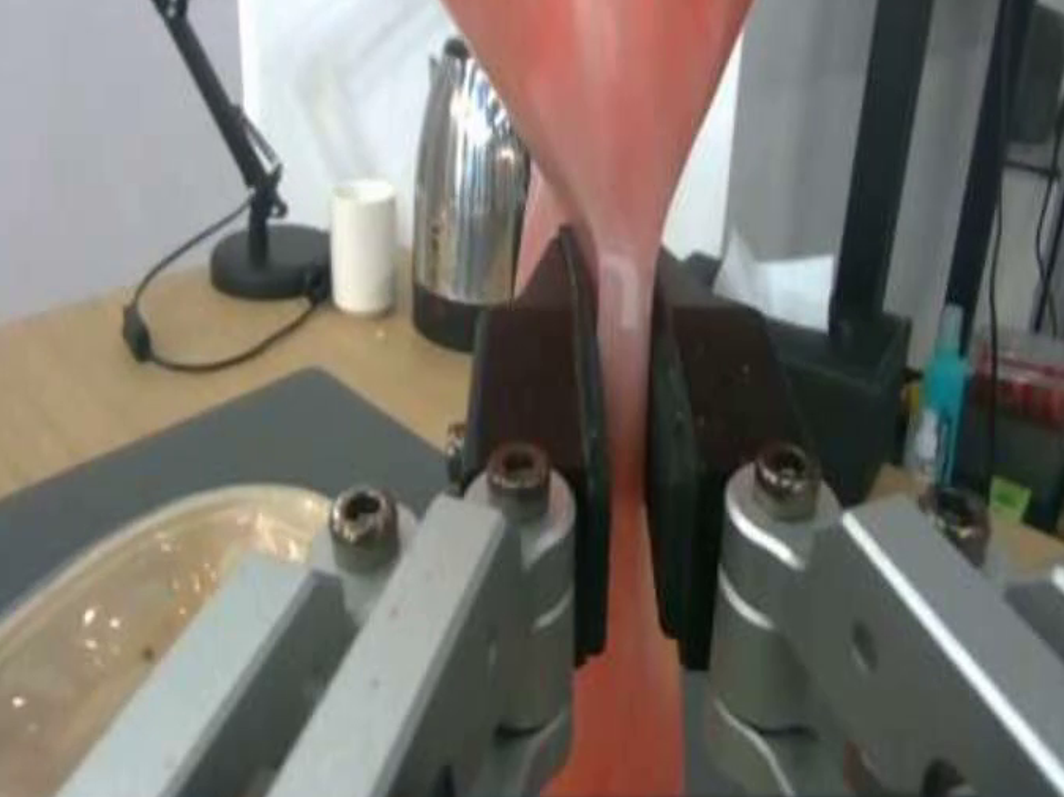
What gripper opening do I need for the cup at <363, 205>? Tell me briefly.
About 6.7 cm, judging by the image.

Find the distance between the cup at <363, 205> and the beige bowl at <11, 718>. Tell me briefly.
They're about 49.8 cm apart.

